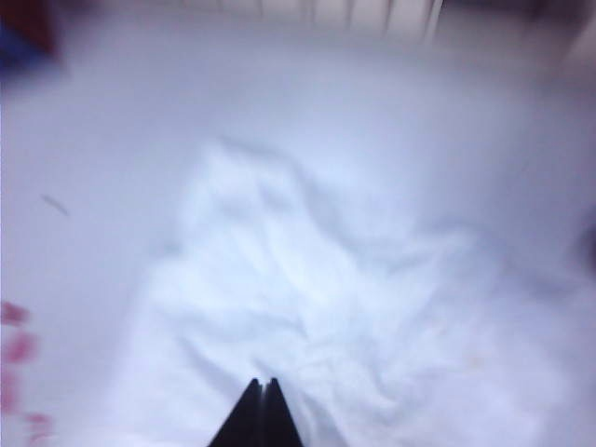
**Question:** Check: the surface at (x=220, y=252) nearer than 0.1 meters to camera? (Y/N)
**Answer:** N

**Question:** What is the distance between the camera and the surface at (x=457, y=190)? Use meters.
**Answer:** 0.20 meters

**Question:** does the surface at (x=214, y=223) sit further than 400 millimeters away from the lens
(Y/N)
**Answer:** N

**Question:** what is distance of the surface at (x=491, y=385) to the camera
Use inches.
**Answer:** 7 inches

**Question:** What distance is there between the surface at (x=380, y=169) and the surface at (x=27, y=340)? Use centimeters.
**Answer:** 21 centimeters

